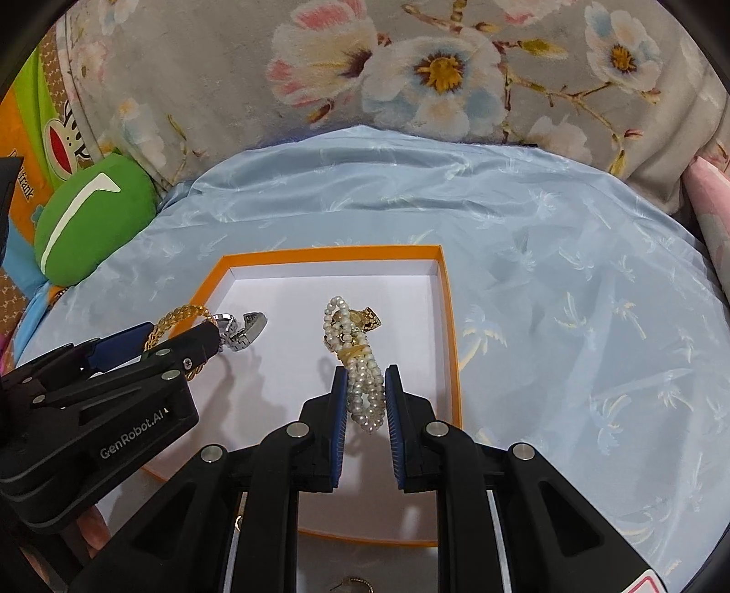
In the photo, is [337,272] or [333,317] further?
[337,272]

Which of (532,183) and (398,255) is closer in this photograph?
(398,255)

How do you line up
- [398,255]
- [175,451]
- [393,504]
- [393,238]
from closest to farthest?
[393,504] < [175,451] < [398,255] < [393,238]

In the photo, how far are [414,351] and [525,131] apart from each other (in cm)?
41.6

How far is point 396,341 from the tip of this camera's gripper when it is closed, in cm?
7.3

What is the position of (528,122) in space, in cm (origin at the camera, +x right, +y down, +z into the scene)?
(25.7, -29.4, 32.5)

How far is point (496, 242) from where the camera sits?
25.9cm

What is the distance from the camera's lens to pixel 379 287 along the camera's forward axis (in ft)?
0.782

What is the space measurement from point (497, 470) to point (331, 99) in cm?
47.2

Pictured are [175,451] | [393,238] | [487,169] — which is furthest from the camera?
[487,169]

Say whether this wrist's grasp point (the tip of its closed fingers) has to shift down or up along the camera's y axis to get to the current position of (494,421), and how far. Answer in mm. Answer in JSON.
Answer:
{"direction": "down", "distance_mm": 32}

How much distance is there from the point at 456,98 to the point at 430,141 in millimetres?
89

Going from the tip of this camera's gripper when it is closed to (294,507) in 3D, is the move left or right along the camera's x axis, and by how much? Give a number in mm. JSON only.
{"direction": "left", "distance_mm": 18}

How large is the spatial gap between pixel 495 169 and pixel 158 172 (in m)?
0.666

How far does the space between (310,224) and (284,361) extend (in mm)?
192

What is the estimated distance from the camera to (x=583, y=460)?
0.377 feet

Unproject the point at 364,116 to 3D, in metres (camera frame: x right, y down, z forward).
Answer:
(-0.003, -0.300, 0.373)

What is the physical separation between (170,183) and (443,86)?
580mm

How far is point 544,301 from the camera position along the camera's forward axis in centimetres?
19.7

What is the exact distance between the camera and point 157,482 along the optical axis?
12.6 centimetres

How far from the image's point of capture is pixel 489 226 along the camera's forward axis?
278 mm

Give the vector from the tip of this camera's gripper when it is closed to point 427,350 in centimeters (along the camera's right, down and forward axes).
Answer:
(4.0, -0.7, 6.1)

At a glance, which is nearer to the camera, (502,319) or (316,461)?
(316,461)

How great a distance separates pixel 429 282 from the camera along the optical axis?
235mm

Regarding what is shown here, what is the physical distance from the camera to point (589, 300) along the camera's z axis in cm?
19.7

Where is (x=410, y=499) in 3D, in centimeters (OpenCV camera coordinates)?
(2.3, 10.2, 12.3)

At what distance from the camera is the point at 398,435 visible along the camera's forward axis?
7.8cm
